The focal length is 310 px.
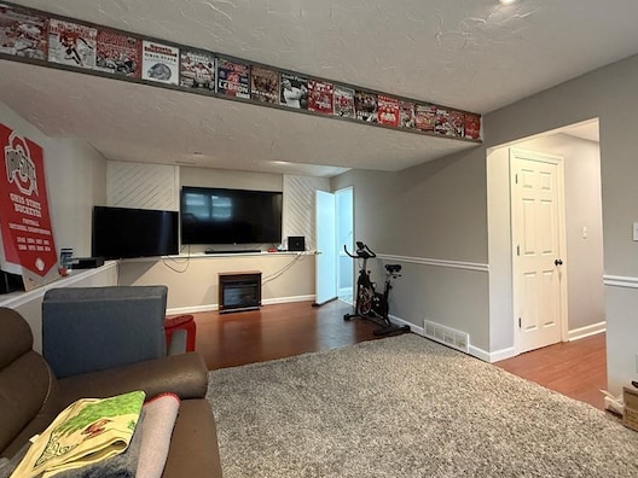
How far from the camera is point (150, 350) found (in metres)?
1.78

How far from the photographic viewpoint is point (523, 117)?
248cm

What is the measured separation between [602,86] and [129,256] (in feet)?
16.5

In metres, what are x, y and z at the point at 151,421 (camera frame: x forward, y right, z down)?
(1.13, -0.57, 0.62)

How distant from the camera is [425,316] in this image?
3.63 m

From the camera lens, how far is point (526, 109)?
2454mm

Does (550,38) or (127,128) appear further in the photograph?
(127,128)

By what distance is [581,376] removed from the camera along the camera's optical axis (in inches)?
99.6

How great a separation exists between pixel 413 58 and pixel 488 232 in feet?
5.85

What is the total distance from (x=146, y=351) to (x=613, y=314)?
2931 millimetres

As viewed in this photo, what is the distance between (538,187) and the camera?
3161 millimetres

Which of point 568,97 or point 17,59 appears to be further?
point 568,97

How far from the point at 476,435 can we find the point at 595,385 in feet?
4.48

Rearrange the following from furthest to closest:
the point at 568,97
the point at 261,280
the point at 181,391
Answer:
1. the point at 261,280
2. the point at 568,97
3. the point at 181,391

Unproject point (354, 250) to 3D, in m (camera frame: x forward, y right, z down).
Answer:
(5.26, 0.64, 0.18)

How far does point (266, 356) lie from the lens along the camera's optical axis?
10.5 feet

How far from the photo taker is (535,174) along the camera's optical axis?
3.14m

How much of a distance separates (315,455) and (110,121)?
8.54 feet

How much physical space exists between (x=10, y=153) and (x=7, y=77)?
413 millimetres

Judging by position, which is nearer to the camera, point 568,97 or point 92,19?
point 92,19

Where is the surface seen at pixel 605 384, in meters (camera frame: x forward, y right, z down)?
(2.41, 2.34, 1.18)

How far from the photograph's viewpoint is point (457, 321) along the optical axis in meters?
3.21

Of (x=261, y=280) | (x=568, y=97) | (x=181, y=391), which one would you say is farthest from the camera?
(x=261, y=280)
